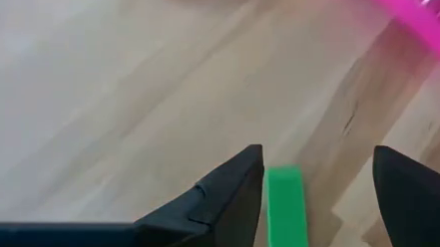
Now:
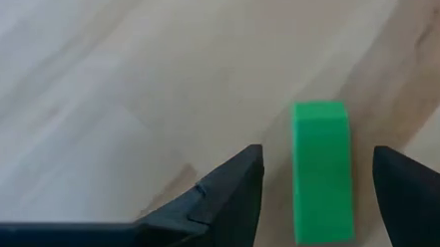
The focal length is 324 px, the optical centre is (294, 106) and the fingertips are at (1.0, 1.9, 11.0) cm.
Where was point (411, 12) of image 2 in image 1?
[341, 105]
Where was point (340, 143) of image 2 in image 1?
[297, 195]
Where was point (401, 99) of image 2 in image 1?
[336, 164]
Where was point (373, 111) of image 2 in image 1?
[318, 172]
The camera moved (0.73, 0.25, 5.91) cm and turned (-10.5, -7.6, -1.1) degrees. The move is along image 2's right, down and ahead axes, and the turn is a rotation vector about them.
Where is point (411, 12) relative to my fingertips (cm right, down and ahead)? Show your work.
Match in image 1: (341, 105)
Lens distortion: small
Corrected for the turn = (341, 105) rotated by (10.5, 7.6, 1.1) degrees = (388, 45)
Parallax in y = 45 - 12 = 33 px
Pixels from centre = 45 - 106 = -61 px
Depth = (focal length · move down - pixels from centre · move ahead) / parallax = (324 · 0.25 - (-61) · 5.91) / 33 = (81 - (-360.51)) / 33 = 441.51 / 33 = 13.4 cm
Right of the camera = (x - centre x) · depth / focal length = (411 - 294) · 13.4 / 324 = 4.8 cm
Down from the camera = (y - centre y) · depth / focal length = (12 - 106) · 13.4 / 324 = -3.9 cm
From the fingertips = (right, down, depth) - fingertips = (4.8, -3.9, 13.4) - (1.0, 1.9, 11.0) = (3.8, -5.8, 2.4) cm
If I closed now, would that point be between the fingertips? no
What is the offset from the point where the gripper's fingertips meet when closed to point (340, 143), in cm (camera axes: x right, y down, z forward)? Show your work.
Match in image 1: (297, 195)
Lens distortion: small
Corrected for the turn = (297, 195) rotated by (10.5, 7.6, 1.1) degrees = (338, 134)
Parallax in y = 134 - 143 = -9 px, too small to triangulate
Estimated depth ≈ 11.5 cm
Right of the camera = (x - centre x) · depth / focal length = (340 - 294) · 11.5 / 324 = 1.6 cm
Down from the camera = (y - centre y) · depth / focal length = (143 - 106) · 11.5 / 324 = 1.3 cm
From the fingertips = (right, down, depth) - fingertips = (1.6, 1.3, 11.5) - (1.0, 1.9, 11.0) = (0.6, -0.6, 0.5) cm
If I closed now, would that point be between the fingertips? maybe
